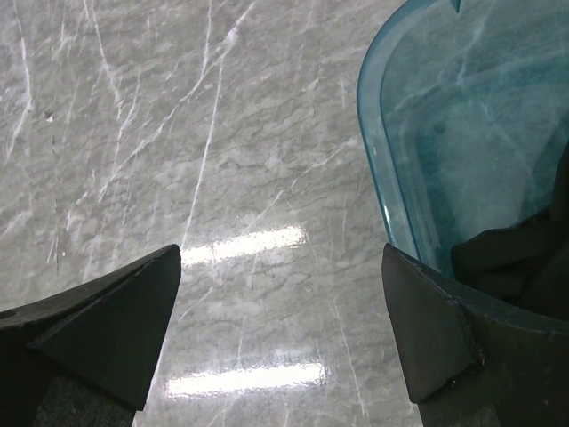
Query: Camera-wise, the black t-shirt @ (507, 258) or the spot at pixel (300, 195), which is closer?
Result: black t-shirt @ (507, 258)
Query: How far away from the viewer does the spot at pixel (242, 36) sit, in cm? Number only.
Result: 34.2
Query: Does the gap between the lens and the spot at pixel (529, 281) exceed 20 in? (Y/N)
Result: N
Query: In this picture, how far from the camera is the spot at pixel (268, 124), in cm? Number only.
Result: 32.1
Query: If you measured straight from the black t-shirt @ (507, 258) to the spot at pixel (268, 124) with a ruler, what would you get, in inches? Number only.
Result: 8.6
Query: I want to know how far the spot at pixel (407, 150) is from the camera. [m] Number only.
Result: 0.280
